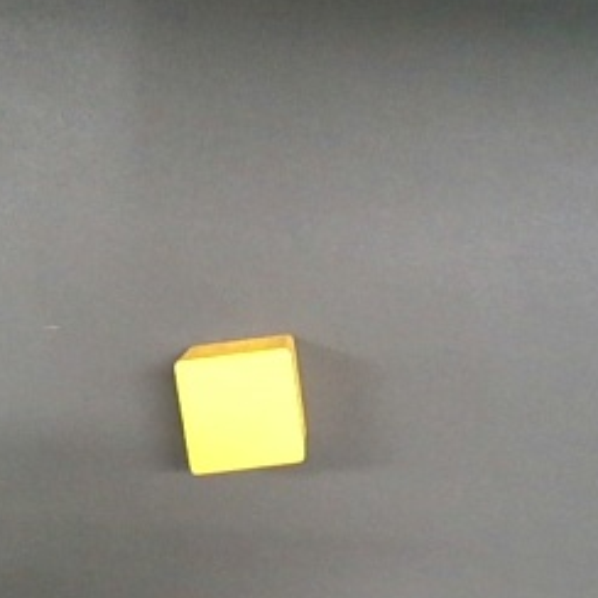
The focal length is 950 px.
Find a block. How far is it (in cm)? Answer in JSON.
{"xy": [238, 388], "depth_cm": 39.9}
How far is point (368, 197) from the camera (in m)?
0.434
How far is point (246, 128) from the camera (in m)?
0.432
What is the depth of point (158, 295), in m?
0.446
